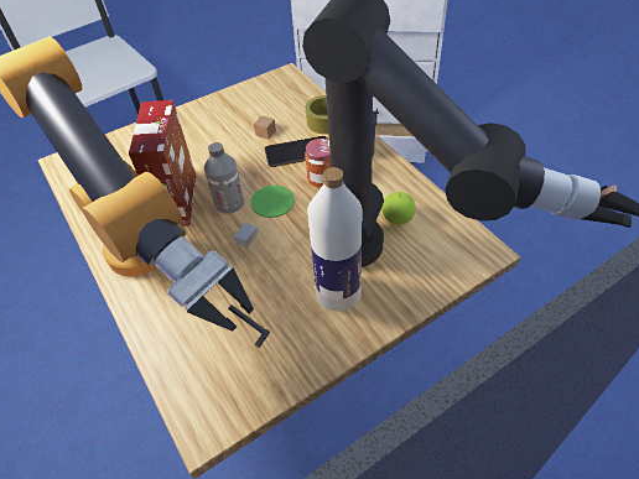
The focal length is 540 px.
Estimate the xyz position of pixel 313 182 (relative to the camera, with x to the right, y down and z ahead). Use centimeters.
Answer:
(-1.3, -12.9, 121.5)

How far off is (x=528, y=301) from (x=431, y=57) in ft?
3.419

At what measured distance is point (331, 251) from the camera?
877 mm

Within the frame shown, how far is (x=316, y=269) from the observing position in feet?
3.100

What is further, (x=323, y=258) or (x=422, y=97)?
(x=323, y=258)

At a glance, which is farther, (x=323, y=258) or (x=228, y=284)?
(x=323, y=258)

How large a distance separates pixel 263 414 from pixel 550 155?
2.103m

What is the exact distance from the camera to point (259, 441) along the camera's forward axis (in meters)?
1.703

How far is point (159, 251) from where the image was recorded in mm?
785

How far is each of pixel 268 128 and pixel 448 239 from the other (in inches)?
20.88

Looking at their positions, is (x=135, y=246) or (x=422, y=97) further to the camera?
(x=135, y=246)

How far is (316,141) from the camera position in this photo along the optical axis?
118.6cm

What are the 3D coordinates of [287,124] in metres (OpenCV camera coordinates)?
(-0.082, -0.298, 1.387)

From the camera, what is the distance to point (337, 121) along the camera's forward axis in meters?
0.836

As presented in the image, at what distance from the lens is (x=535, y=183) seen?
728mm

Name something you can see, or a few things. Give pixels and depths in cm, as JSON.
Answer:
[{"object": "block", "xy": [245, 234], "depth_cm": 112.1}, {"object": "bottle", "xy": [223, 180], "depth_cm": 111.6}, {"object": "coaster", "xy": [273, 201], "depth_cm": 120.4}, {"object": "box", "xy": [164, 152], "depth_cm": 101.8}]

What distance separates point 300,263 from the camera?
1092mm

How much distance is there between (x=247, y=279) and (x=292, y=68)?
29.61 inches
